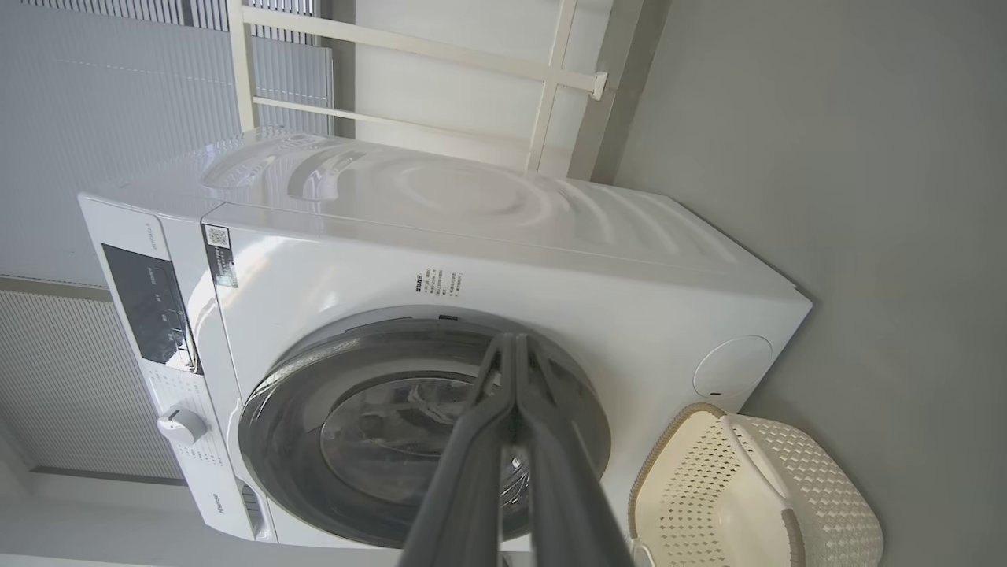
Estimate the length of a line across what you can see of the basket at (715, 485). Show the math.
Physical size ≈ 25.2 cm
Edge pixels: (634, 485), (852, 485)
Size in the image = 852 − 634 = 218 px
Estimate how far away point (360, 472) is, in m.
0.54
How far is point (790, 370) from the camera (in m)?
0.47
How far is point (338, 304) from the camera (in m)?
0.39
